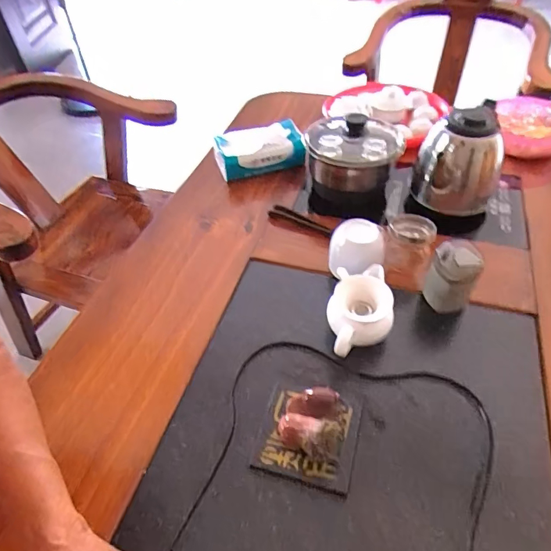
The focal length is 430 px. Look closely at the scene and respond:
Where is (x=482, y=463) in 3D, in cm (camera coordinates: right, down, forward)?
(21.0, 19.1, 43.8)

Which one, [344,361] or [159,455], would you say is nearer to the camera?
[159,455]

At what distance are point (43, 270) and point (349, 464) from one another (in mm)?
1017

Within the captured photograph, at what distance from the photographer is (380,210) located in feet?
2.582

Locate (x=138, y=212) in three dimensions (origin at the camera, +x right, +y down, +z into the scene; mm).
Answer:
(-424, -195, 1336)

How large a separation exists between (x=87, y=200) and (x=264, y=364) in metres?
1.063

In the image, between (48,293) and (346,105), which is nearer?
(346,105)

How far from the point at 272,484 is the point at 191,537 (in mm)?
89

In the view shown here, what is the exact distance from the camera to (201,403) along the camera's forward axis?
501 mm

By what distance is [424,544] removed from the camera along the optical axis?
1.304ft

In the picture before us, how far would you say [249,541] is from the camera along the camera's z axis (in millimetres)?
407

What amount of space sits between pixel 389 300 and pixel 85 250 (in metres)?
1.003

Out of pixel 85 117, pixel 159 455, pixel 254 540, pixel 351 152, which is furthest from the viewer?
pixel 85 117

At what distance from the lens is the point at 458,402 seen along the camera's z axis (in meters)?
0.487

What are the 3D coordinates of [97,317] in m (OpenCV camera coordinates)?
(-0.247, 0.058, 0.599)

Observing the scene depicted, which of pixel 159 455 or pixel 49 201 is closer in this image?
pixel 159 455

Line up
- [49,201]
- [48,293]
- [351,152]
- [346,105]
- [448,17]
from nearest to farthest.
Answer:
[351,152] → [346,105] → [48,293] → [49,201] → [448,17]

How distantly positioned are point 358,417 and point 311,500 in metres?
0.102

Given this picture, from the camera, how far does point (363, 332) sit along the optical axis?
50.7 cm

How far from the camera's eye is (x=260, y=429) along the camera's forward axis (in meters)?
0.474

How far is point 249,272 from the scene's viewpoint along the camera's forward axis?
2.123ft

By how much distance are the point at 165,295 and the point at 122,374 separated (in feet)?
0.462

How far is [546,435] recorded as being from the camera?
454mm
